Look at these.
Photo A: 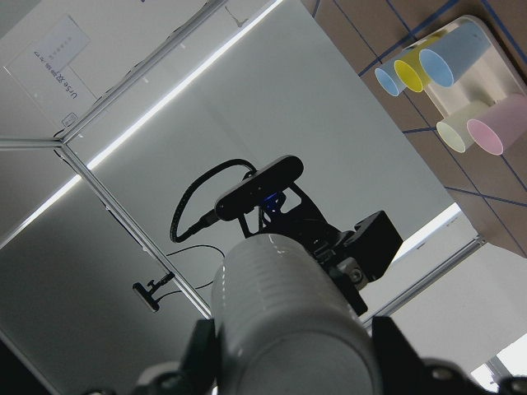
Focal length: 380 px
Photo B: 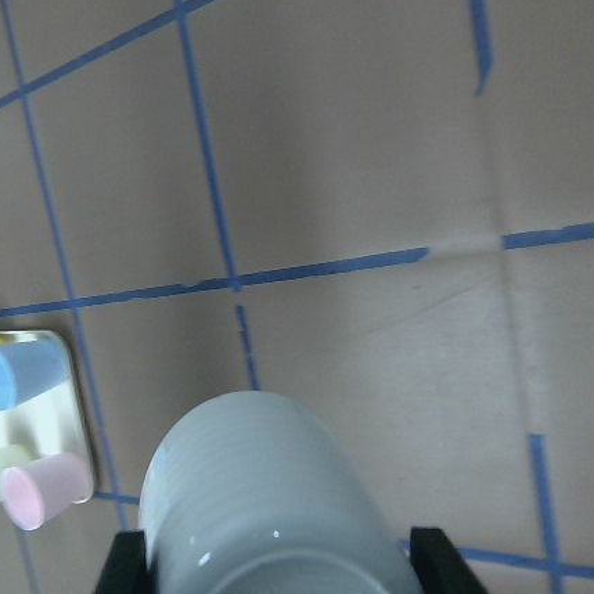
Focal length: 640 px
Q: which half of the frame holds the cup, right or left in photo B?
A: left
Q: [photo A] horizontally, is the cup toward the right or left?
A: right
